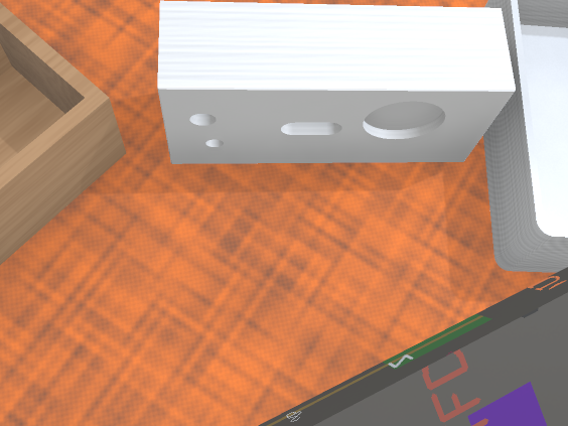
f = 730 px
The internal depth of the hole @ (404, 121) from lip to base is 0.4 centimeters.
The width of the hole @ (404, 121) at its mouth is 3.3 centimeters.
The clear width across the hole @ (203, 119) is 1.0 centimeters.
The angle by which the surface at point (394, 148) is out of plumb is 0°.
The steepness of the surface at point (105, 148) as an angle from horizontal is 90°.
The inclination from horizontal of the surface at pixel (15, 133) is 0°.
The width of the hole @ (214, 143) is 0.7 centimeters.
